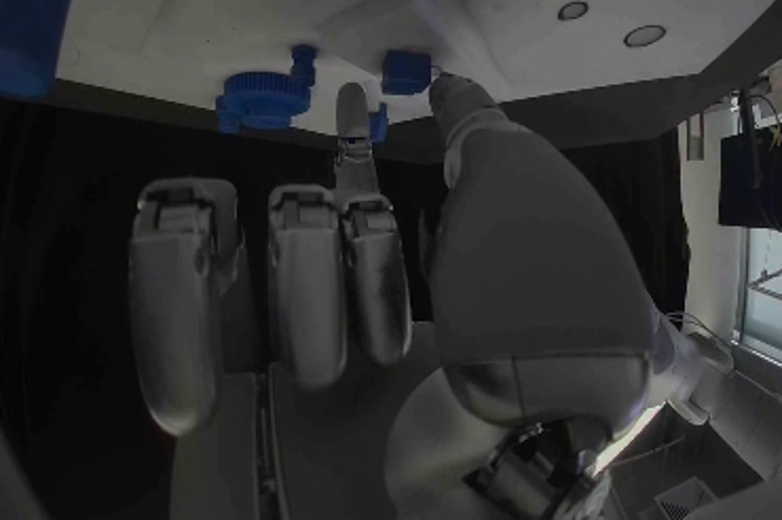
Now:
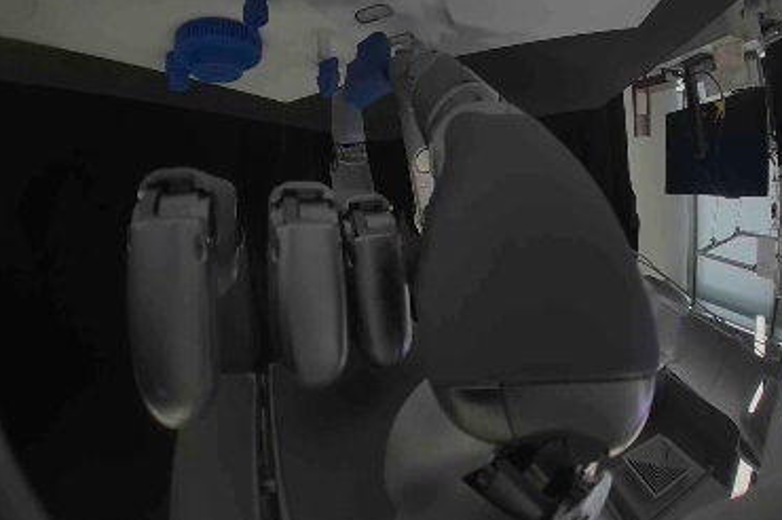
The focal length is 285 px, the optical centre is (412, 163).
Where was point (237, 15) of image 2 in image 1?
[285, 71]
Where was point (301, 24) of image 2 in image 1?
[350, 77]
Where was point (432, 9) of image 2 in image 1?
[485, 67]
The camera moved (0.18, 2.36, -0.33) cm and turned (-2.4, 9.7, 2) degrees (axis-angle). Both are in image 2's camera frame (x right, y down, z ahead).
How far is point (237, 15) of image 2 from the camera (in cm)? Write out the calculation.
Match in image 1: (285, 71)
Lens distortion: too large to triangulate
Estimated depth ≈ 14.6 cm
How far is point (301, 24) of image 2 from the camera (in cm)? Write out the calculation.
Match in image 1: (350, 77)
Lens distortion: too large to triangulate
Estimated depth ≈ 17.3 cm
